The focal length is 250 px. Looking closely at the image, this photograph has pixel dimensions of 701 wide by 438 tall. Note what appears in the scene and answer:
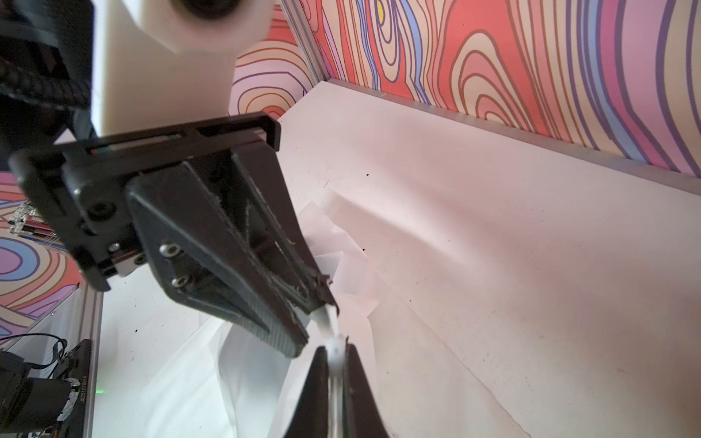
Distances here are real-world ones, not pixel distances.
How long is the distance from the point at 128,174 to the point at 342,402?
0.342ft

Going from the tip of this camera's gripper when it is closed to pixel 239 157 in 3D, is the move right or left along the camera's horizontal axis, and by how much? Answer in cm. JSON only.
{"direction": "left", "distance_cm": 4.6}

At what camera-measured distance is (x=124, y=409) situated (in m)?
0.353

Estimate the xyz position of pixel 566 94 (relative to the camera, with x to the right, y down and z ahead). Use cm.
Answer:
(27.7, -14.1, 29.8)

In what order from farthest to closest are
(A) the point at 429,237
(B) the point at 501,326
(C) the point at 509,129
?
(C) the point at 509,129 → (A) the point at 429,237 → (B) the point at 501,326

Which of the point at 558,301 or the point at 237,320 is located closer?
the point at 237,320

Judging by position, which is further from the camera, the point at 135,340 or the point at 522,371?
the point at 135,340

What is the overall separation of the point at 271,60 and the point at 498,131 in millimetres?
545

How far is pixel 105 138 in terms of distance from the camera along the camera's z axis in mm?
95

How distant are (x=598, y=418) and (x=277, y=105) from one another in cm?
75.4

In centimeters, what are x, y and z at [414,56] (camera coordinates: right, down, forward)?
(13.6, -26.8, 43.5)

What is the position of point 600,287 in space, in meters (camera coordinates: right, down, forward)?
(0.237, 0.058, 0.222)

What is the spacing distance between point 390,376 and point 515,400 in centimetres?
10.5

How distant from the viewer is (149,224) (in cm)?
9.5

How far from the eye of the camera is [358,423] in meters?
0.061

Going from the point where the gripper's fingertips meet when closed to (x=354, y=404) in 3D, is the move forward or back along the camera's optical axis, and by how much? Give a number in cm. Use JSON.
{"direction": "back", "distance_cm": 2.9}

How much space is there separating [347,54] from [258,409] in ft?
2.128

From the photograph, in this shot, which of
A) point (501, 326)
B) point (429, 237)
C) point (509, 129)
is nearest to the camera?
point (501, 326)

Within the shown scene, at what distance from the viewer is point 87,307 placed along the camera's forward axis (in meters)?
0.531

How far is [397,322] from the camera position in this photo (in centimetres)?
27.1

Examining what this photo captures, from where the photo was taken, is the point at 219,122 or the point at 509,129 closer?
the point at 219,122

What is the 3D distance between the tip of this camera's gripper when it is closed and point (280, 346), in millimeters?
26

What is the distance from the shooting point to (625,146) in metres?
0.284

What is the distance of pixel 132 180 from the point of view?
91 mm

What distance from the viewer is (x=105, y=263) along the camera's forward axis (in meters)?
0.116

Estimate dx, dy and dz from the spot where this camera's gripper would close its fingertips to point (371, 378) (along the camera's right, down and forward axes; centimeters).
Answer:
(3.4, 10.2, 15.5)
